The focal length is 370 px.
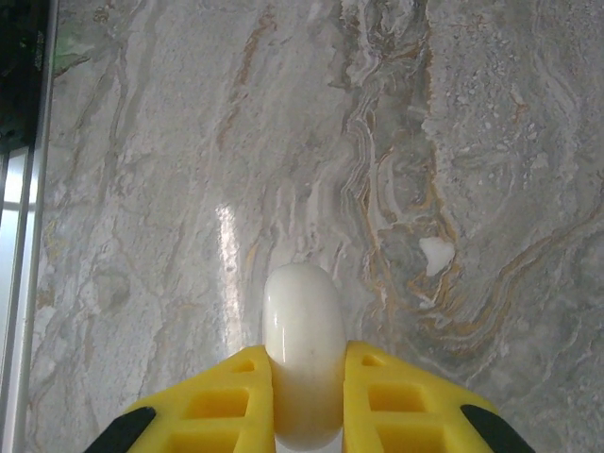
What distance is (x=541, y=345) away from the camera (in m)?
0.178

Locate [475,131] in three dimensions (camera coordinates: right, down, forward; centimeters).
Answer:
(10.0, -5.5, 21.4)

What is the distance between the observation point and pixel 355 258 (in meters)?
0.216

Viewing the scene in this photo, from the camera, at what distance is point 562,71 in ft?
0.683

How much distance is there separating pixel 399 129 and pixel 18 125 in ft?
1.096

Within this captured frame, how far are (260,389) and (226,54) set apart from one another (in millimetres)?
277

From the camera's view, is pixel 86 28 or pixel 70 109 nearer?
pixel 70 109

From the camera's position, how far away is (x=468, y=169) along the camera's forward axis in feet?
0.688

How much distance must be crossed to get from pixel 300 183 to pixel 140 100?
0.166m

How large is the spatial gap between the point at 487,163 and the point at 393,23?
0.120 metres

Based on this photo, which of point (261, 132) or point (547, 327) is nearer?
point (547, 327)

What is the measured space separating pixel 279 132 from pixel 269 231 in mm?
70

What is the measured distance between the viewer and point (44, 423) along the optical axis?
24.9 centimetres

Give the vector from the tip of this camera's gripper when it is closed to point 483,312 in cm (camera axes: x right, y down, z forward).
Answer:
(9.2, 0.9, 9.5)

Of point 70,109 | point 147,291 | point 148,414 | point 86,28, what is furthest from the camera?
point 86,28

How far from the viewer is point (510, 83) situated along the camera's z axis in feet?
0.707

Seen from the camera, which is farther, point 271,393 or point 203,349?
point 203,349

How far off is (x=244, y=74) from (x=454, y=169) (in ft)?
0.549

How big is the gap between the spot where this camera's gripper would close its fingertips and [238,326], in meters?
0.141

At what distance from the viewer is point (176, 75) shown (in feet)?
0.973

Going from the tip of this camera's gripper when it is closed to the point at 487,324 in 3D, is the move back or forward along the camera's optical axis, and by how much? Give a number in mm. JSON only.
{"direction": "forward", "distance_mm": 93}

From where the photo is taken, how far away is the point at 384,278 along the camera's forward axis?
0.681 feet

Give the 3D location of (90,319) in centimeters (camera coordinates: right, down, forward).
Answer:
(-15.2, 6.6, 26.0)

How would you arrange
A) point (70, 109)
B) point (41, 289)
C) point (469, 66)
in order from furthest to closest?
point (70, 109) > point (41, 289) > point (469, 66)

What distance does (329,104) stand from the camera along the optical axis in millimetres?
248

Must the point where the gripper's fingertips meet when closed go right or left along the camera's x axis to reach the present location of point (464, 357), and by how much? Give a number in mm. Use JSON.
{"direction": "right", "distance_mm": 81}

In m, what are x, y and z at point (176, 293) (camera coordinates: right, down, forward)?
(-0.085, 0.045, 0.244)
